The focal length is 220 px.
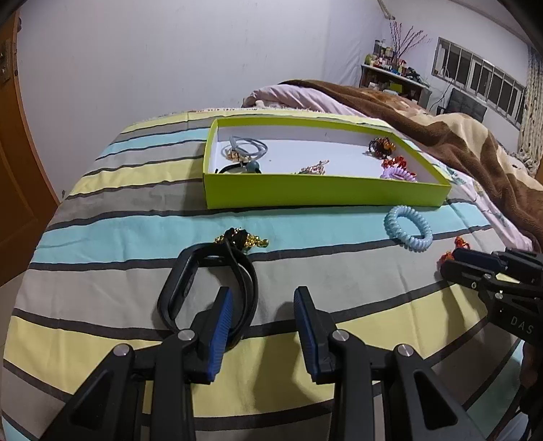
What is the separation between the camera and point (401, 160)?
25.7cm

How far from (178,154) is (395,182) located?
0.250 meters

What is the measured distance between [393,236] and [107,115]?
1.277 meters

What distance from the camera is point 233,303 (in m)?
0.125

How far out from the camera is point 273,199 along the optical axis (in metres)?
0.182

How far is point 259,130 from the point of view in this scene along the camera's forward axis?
28.5 centimetres

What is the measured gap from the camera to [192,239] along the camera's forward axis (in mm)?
157

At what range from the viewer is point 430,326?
115mm

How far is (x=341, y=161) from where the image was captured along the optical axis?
0.265m

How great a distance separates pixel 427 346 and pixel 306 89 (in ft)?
2.385

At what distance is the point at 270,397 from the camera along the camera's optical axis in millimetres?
85

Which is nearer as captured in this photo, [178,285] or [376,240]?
[178,285]

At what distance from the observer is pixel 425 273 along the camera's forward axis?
5.90 inches

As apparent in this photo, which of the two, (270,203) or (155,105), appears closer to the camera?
(270,203)

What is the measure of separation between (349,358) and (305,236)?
0.115 meters

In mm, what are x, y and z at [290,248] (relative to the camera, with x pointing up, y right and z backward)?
(-20, 14, -159)

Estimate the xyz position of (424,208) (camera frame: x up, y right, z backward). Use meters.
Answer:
(0.018, 0.180, -0.216)

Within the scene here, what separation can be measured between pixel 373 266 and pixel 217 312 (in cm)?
12.0

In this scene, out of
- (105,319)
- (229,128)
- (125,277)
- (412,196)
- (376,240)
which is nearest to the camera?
(105,319)

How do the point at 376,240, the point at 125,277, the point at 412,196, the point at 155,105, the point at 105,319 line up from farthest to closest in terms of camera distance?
the point at 155,105 > the point at 412,196 > the point at 376,240 > the point at 125,277 > the point at 105,319

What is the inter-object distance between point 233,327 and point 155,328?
4.7 centimetres

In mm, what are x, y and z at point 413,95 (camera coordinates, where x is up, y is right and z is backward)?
(1300, 1452, -1647)

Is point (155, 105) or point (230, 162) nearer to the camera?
point (230, 162)
